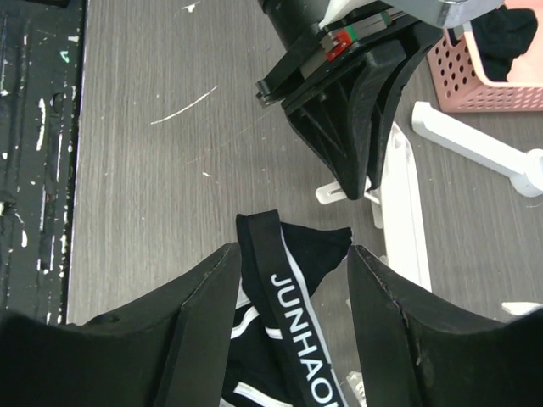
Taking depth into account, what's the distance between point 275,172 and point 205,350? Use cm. 29.7 cm
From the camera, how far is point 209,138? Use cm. 37.6 cm
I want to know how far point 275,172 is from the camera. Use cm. 38.3 cm
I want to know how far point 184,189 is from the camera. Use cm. 36.0 cm
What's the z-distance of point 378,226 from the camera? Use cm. 38.8 cm
